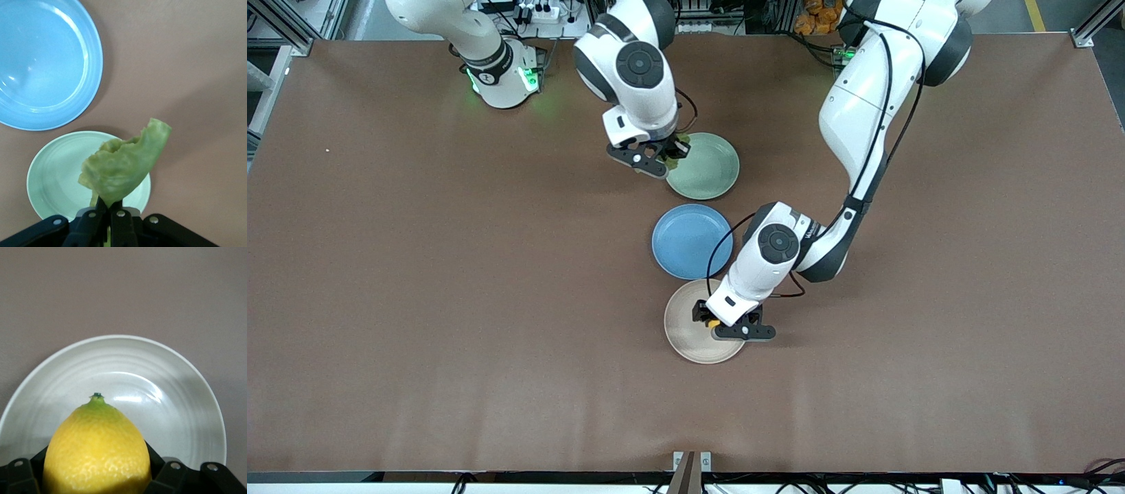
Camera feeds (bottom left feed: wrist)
Query: Depth to the lemon at (97, 451), please.
Options: 10cm | 20cm | 29cm | 14cm
Result: 10cm
Query: How far are pixel (128, 366) and the plate at (185, 401) from each other?
Options: 7cm | 4cm
Result: 7cm
Query: From this vantage point, how far off is pixel (104, 332)?
Options: 9cm | 19cm
Result: 19cm
